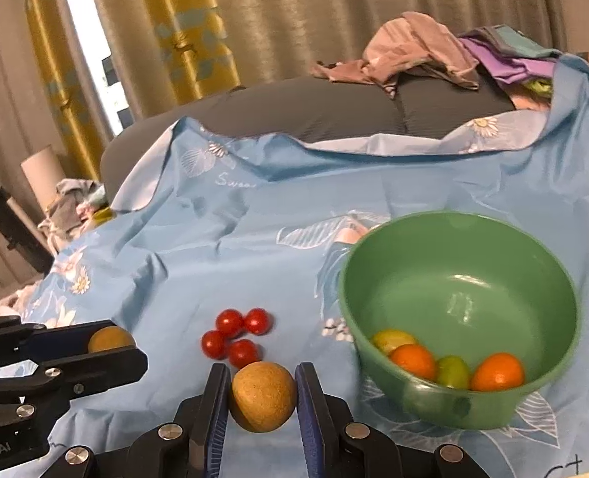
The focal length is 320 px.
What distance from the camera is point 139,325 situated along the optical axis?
0.355 m

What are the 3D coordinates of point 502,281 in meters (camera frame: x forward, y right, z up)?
(0.272, 0.216, -0.033)

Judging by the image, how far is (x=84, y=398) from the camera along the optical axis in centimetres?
25.6

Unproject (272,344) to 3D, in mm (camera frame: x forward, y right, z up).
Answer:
(295, -21, -103)

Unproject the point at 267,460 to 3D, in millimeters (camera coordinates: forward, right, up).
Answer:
(181, -16, -155)

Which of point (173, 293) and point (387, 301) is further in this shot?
point (173, 293)

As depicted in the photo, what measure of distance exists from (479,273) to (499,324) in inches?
2.31

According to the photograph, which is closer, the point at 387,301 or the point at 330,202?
the point at 387,301

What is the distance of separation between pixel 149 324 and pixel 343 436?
347 millimetres

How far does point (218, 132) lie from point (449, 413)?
2.169 feet

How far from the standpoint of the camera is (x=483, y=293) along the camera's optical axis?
0.281 meters

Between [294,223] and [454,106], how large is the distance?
44.8cm

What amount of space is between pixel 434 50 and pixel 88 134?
4.109 ft

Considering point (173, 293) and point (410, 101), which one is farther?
point (410, 101)

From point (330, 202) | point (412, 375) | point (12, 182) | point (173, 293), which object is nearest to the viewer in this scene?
point (412, 375)

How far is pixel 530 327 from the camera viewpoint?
0.229 m

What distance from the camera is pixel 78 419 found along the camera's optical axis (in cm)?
20.6

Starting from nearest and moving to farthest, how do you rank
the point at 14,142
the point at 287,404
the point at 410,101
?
the point at 287,404
the point at 410,101
the point at 14,142

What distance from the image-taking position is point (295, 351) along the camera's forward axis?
282 millimetres

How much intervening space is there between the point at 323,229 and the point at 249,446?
0.279 meters

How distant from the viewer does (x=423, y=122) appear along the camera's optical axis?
60.1 centimetres

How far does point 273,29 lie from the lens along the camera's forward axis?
920mm

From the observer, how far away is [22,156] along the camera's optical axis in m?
1.061
